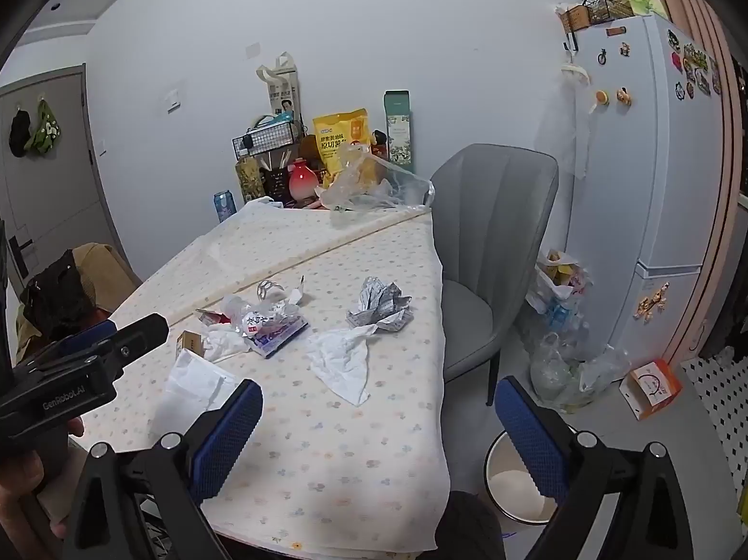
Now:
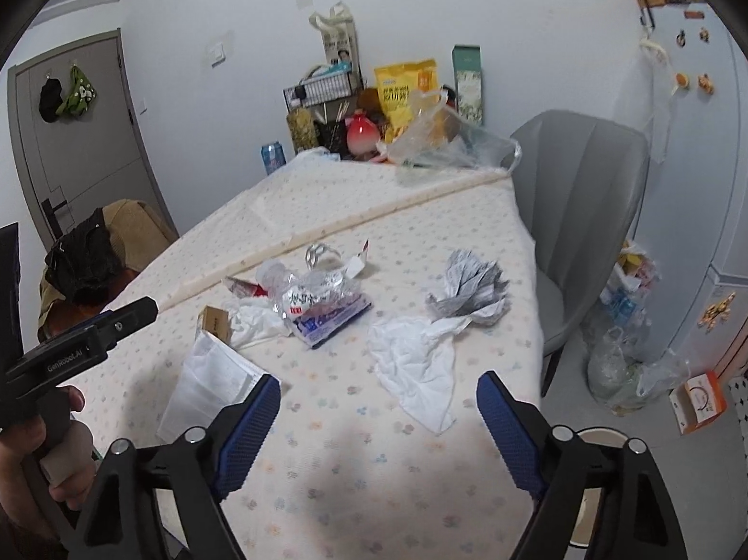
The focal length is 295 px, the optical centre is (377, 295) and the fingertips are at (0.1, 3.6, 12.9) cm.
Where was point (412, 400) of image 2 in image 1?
[337, 384]
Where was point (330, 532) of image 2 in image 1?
[286, 481]
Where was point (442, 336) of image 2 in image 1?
[357, 339]
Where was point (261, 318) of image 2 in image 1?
[226, 338]
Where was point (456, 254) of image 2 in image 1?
[367, 280]
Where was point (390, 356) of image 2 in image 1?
[320, 355]
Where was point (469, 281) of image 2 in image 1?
[374, 299]
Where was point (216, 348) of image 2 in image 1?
[194, 361]
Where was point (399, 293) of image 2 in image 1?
[329, 315]
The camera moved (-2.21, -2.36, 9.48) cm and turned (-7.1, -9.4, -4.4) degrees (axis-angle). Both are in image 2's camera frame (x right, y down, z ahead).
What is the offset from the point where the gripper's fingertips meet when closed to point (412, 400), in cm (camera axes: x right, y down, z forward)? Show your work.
Same point in image 1: (337, 384)
Lens distortion: small
Corrected for the turn = (337, 384) rotated by (7.1, 9.4, 4.4) degrees = (381, 343)
Parallax in y = 343 - 400 = -57 px
Pixels from centre = 343 - 295 = 48 px
Depth = (focal length * move down - pixels from centre * move ahead) / parallax = (295 * (-2.36) - 48 * 9.48) / (-57) = (-696.2 - 455.04) / (-57) = -1151.24 / (-57) = 20.2 cm
Right of the camera ≈ 2.5 cm
Down from the camera ≈ 7.6 cm
From the fingertips = (right, down, depth) - fingertips = (2.5, 7.6, 20.2) - (0.1, 3.6, 12.9) = (2.4, 4.0, 7.3) cm
Between the fingers? no
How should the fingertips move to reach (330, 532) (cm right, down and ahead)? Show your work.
Same point in image 1: (286, 481)
Lens distortion: too large to triangulate
Estimated depth ≈ 13.8 cm
Right of the camera ≈ -2.9 cm
Down from the camera ≈ 14.8 cm
From the fingertips = (right, down, depth) - fingertips = (-2.9, 14.8, 13.8) - (0.1, 3.6, 12.9) = (-3.0, 11.2, 0.9) cm
Between the fingers? no
